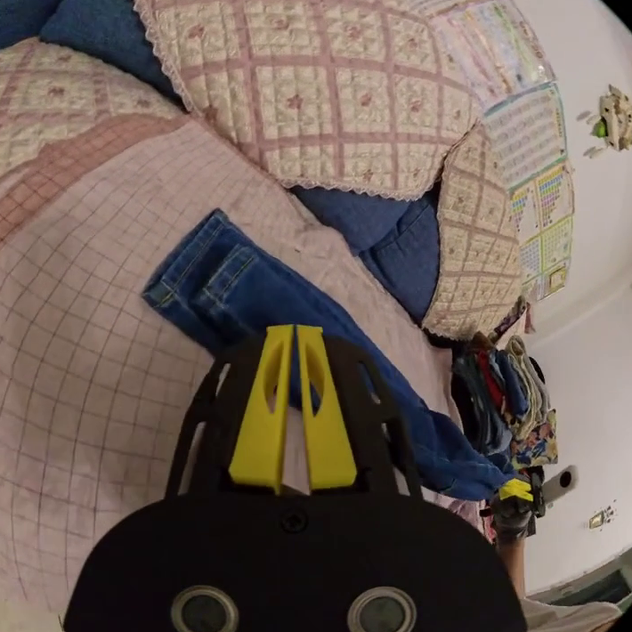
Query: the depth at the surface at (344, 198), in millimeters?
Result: ~575 mm
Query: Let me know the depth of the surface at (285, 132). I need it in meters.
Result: ~0.429 m
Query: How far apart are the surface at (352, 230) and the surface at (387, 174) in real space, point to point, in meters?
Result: ~0.177 m
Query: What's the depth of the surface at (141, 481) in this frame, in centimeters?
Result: ~12.5 cm
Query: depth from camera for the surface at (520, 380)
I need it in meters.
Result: ~0.803 m
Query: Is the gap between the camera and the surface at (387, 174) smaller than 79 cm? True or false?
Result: true
